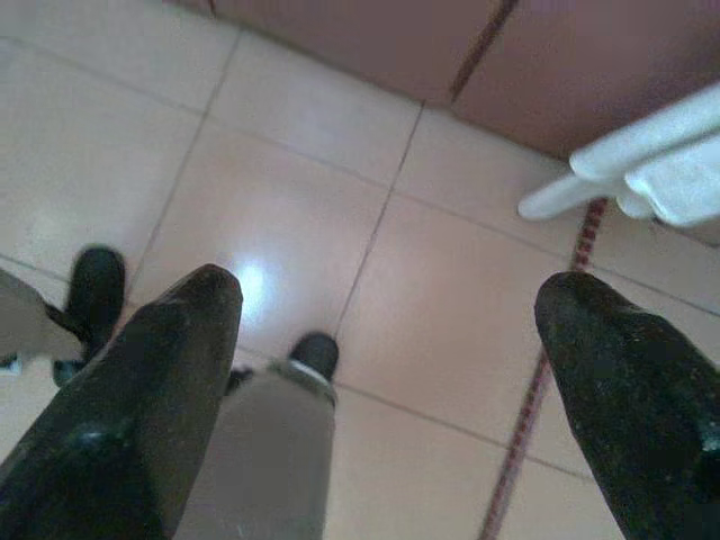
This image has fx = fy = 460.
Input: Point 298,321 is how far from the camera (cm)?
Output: 65.5 cm.
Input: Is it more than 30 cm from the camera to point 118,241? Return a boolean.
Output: True
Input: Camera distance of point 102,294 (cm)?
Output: 60.6 cm.
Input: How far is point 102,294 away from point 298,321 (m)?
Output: 0.265 m.
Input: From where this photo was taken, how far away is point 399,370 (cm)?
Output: 66.5 cm.
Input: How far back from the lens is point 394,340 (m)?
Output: 0.667 m.
